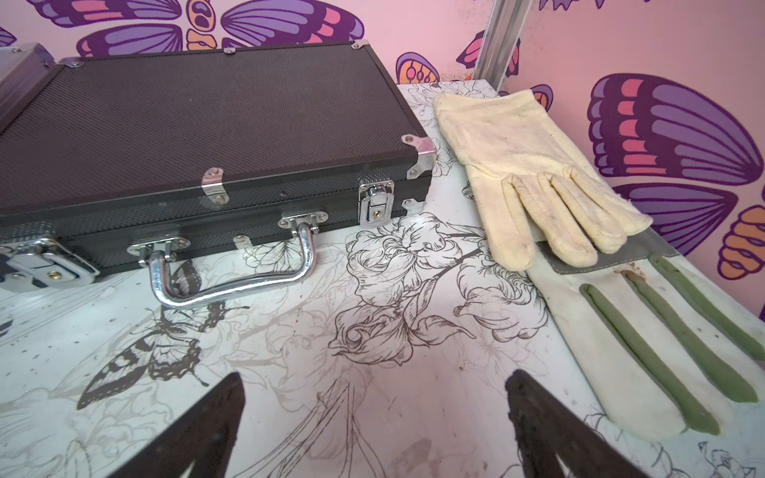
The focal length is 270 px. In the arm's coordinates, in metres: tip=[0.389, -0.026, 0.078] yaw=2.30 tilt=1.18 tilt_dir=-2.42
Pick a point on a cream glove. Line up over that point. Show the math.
Cream glove: at (516, 166)
Going straight down, the gripper lands at: (372, 423)
Gap right in the image ≈ 0.129 m
Gap up in the image ≈ 0.185 m
Image right, in the arm's axes = (cos(yaw), sin(yaw)) = (cos(2.30), sin(2.30)) = (-0.666, 0.746)
Image up, in the arm's axes = (-sin(yaw), cos(yaw)) = (-0.746, -0.666)
Move = gap right · image right + gap up · image up = 0.129 · (-0.666, 0.746) + 0.185 · (-0.746, -0.666) = (-0.224, -0.027) m
Goal = tip + move = (0.389, -0.026) + (-0.224, -0.027) = (0.165, -0.053) m
Length of the move = √((-0.224)² + (-0.027)²) = 0.226 m
Lined up before the move (within 0.02 m)? 0.226 ≥ 0.02, so no
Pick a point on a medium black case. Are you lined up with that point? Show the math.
Medium black case: at (206, 124)
Going straight down, the gripper lands at: (372, 423)
Gap right in the image ≈ -0.130 m
Gap up in the image ≈ 0.165 m
Image right, in the arm's axes = (cos(yaw), sin(yaw)) = (cos(2.30), sin(2.30)) = (-0.666, 0.746)
Image up, in the arm's axes = (-sin(yaw), cos(yaw)) = (-0.746, -0.666)
Move = gap right · image right + gap up · image up = -0.130 · (-0.666, 0.746) + 0.165 · (-0.746, -0.666) = (-0.037, -0.207) m
Goal = tip + move = (0.389, -0.026) + (-0.037, -0.207) = (0.352, -0.233) m
Length of the move = √((-0.037)² + (-0.207)²) = 0.210 m
Lined up (within 0.02 m)? 0.210 ≥ 0.02, so no
